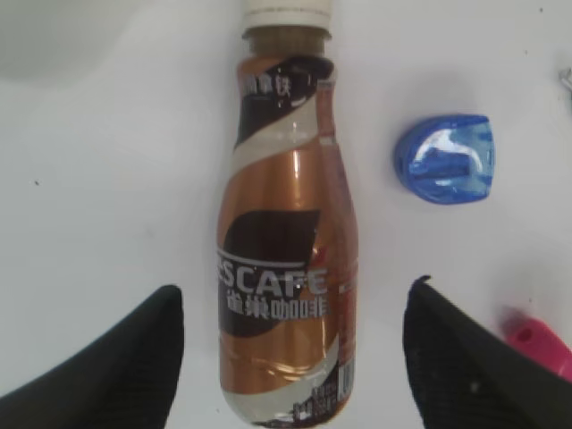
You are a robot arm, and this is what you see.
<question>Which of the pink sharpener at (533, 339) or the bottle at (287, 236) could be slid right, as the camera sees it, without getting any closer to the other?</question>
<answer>the pink sharpener</answer>
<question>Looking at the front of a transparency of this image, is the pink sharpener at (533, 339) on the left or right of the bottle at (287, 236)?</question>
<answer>right</answer>
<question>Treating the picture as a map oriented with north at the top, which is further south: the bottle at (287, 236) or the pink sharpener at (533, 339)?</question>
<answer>the pink sharpener</answer>
